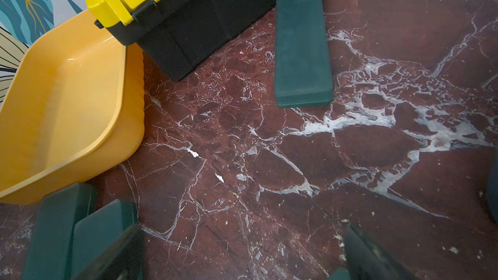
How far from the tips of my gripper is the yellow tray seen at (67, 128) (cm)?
About 43.9cm
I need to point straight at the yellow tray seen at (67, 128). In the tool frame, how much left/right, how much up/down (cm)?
32.1cm left, then 11.5cm down
